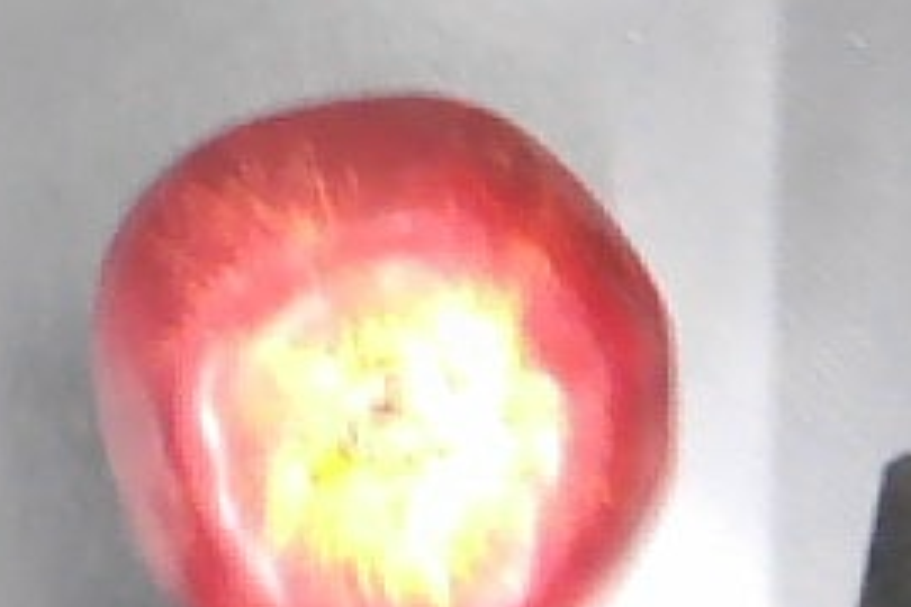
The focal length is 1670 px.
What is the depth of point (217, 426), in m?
0.181
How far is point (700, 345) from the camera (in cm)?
25.3
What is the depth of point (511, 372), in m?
0.182
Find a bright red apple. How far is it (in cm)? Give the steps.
Position in the image: (386, 376)
Edges: (101, 411), (670, 378)
Span in the image = √((670 - 101)² + (411 - 378)²) = 570 px
Real span ≈ 6.6 cm
Depth = focal length · real span / span in the image = 1670 · 6.6 / 570 = 19.3 cm
